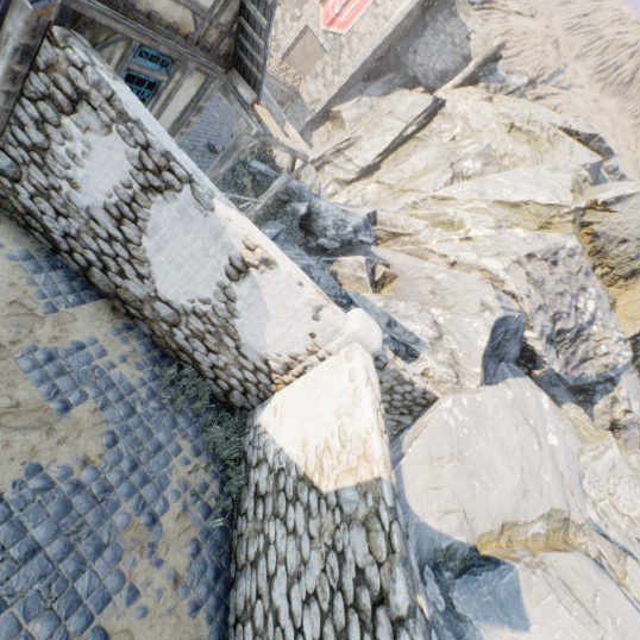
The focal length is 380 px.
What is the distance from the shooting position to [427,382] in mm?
7908

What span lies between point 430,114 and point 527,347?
26.0m

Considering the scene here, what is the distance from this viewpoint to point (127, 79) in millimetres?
6308

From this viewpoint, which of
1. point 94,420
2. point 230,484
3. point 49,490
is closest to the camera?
point 49,490

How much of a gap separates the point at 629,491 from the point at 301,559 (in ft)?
39.0

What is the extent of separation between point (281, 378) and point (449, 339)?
5262 millimetres

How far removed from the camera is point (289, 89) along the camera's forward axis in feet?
110

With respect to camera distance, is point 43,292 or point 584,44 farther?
point 584,44

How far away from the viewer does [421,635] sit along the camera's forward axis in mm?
3679

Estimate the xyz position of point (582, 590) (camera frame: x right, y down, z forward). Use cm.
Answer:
(385, 399, 574)

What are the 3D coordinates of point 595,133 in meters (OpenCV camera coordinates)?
(22.27, -15.07, 31.97)

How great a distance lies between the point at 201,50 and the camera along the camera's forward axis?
23.3 feet

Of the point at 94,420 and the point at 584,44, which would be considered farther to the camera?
the point at 584,44

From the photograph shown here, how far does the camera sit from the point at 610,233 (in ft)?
70.7

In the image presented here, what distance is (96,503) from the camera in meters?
4.83

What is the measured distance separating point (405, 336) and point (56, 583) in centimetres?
815

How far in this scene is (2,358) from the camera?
194 inches

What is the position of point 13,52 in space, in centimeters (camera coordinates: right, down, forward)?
(-397, -345, 478)

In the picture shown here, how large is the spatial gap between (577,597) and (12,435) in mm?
7951

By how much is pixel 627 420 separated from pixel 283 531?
63.2ft

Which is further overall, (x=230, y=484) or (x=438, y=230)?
(x=438, y=230)

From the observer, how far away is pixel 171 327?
6.79 metres

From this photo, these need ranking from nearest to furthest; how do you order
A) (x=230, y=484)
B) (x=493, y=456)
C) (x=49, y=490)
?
(x=49, y=490), (x=230, y=484), (x=493, y=456)
